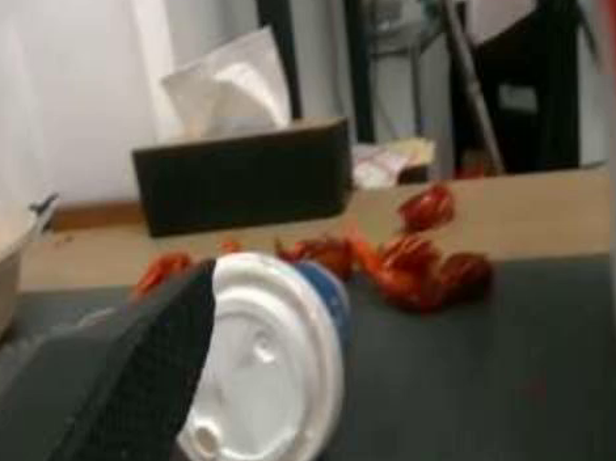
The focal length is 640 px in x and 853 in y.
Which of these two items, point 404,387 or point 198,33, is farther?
point 198,33

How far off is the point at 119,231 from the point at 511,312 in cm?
51.9

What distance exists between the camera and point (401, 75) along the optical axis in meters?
1.81

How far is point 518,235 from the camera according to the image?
57.1 centimetres

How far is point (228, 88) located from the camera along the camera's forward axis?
733 millimetres

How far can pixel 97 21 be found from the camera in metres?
0.79

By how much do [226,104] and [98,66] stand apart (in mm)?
173

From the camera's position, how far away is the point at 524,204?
642 millimetres

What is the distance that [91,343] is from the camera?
9.8 cm

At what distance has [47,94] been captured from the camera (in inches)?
33.08

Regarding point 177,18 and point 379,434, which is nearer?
point 379,434

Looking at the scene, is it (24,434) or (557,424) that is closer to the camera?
(24,434)

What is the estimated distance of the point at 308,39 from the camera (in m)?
1.14

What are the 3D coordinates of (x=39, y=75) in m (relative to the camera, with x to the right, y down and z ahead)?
(-0.314, -0.139, 0.835)

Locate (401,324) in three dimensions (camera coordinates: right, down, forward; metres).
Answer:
(0.069, 0.051, 0.459)

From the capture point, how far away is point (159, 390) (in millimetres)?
103

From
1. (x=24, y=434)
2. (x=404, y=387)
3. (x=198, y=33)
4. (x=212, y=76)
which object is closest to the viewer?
(x=24, y=434)

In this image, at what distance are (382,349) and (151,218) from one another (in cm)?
39.9

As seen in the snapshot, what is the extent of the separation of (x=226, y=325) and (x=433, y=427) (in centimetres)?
12.1

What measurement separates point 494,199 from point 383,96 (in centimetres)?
115.8

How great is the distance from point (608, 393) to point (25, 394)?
324mm

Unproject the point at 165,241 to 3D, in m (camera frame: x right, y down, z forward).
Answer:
(-0.153, 0.010, 0.748)

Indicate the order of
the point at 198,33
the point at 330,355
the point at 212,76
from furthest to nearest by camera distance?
the point at 198,33, the point at 212,76, the point at 330,355
